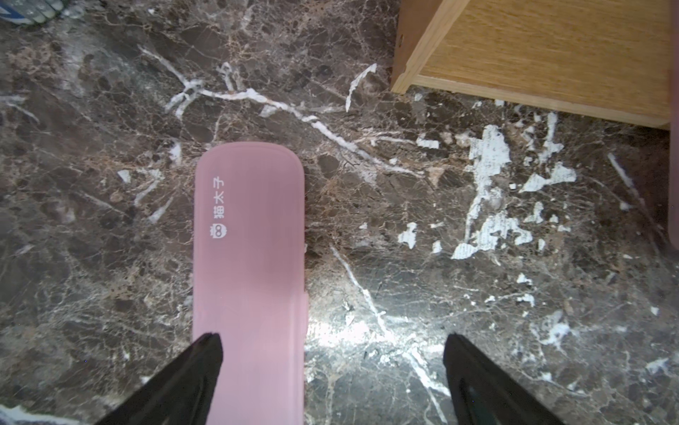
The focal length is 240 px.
is the pink case seen at 251,306 left of the jaws Yes
Tell me the along-axis distance from the gripper's tips to the pink case seen at 251,306. About 54 millimeters
